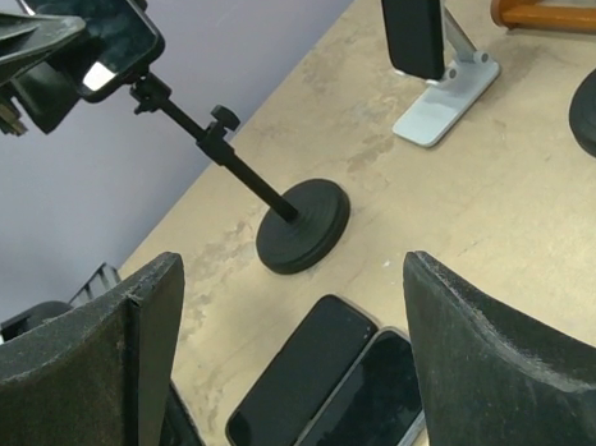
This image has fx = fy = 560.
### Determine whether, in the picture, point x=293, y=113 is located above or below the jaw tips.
In the picture, point x=293, y=113 is above the jaw tips.

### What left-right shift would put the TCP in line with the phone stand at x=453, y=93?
Probably 153mm to the right.

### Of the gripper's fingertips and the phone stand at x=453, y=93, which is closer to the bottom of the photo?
The gripper's fingertips are closer to the bottom edge than the phone stand at x=453, y=93.

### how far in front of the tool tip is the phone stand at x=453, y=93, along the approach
That'd be 345mm.

